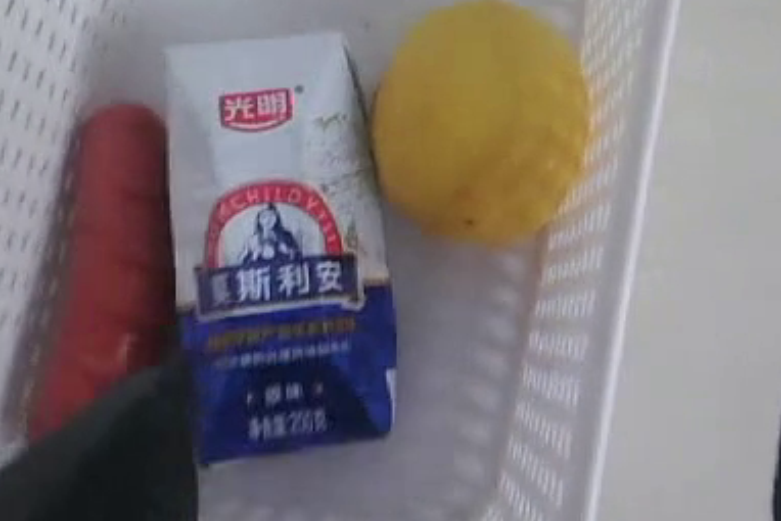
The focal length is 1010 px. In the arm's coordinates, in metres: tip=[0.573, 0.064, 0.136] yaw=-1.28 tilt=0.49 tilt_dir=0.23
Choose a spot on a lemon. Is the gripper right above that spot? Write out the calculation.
Lemon: at (483, 99)
Where the gripper would land: (455, 363)
Error right in the image ≈ 0.004 m
Error up in the image ≈ 0.065 m
Image right, in the arm's axes = (cos(yaw), sin(yaw)) = (cos(-1.28), sin(-1.28)) = (0.287, -0.958)
Image up, in the arm's axes = (-sin(yaw), cos(yaw)) = (0.958, 0.287)
Move = error right * image right + error up * image up = 0.004 * (0.287, -0.958) + 0.065 * (0.958, 0.287) = (0.063, 0.015) m
Goal = tip + move = (0.573, 0.064) + (0.063, 0.015) = (0.636, 0.079) m
Length of the move = sqrt(0.063^2 + 0.015^2) = 0.065 m
Lined up (within 0.02 m)? 0.065 >= 0.02, so no
